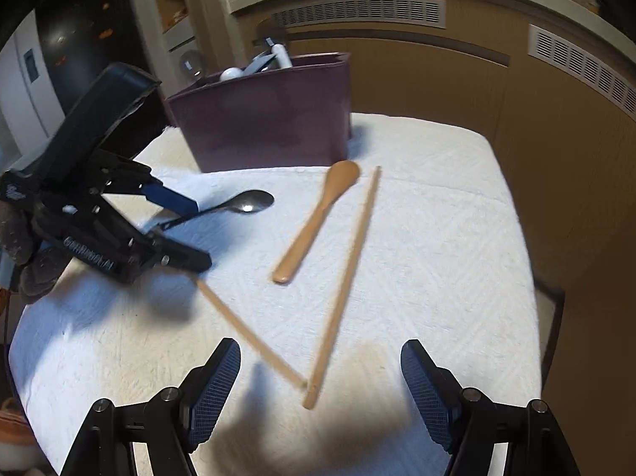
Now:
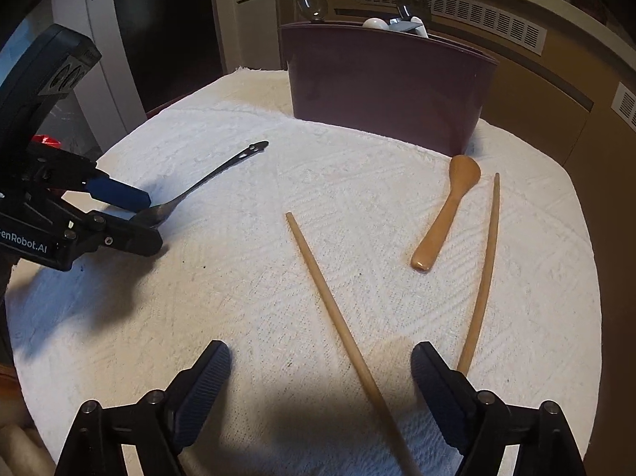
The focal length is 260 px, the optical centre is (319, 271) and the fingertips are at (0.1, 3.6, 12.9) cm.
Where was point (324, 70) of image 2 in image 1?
[205, 128]
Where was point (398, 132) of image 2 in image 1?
[282, 160]
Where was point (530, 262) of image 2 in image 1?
[412, 243]
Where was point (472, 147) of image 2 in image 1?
[358, 148]
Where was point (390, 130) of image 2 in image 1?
[275, 160]
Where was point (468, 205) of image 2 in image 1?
[339, 209]
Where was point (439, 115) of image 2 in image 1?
[307, 133]
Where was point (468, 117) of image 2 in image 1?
[335, 125]
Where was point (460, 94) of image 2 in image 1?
[317, 108]
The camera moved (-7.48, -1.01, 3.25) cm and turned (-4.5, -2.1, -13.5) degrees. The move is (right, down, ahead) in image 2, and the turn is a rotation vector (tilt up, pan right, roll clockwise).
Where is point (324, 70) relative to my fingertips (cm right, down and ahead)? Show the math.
Same point in image 1: (205, 128)
Lens distortion: too large to triangulate
Estimated depth ~ 17.8 cm
Right of the camera ~ 0.4 cm
Down from the camera ~ -17.8 cm
From the fingertips = (right, down, depth) - fingertips = (0.4, -17.8, 17.8) - (0.1, 3.6, 12.9) = (0.3, -21.4, 4.9) cm
Would closing now pinch that exact spot? no
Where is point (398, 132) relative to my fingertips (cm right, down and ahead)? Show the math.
Same point in image 1: (282, 160)
Lens distortion: too large to triangulate
Estimated depth ~ 20.7 cm
Right of the camera ~ 7.3 cm
Down from the camera ~ -12.9 cm
From the fingertips = (right, down, depth) - fingertips = (7.3, -12.9, 20.7) - (0.1, 3.6, 12.9) = (7.2, -16.5, 7.8) cm
Would closing now pinch that exact spot? no
